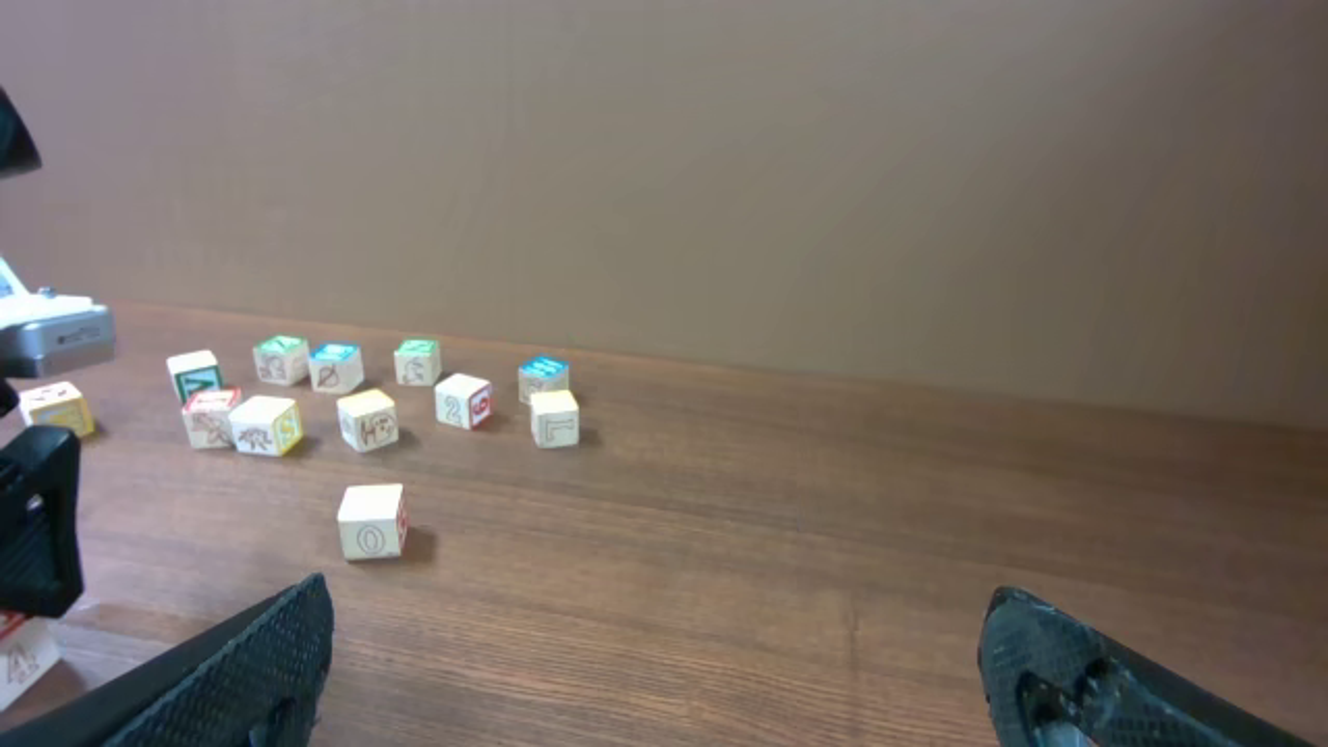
Operator: camera frame: the location of the pale cube located at (370, 515) relative to the oval-marked cube located at (264, 426), as left/right, up/down, forward/back distances?
a: left by 10.8 cm, down by 4.0 cm and back by 8.7 cm
b: right by 10.8 cm, down by 4.0 cm and back by 8.7 cm
c: right by 10.8 cm, up by 4.0 cm and back by 8.7 cm
d: left by 10.8 cm, up by 4.0 cm and back by 8.7 cm
Robot: b
Operator: From this view, does the pale cube located at (370, 515) appear narrower than 1 cm?
a: Yes
b: No
Robot: b
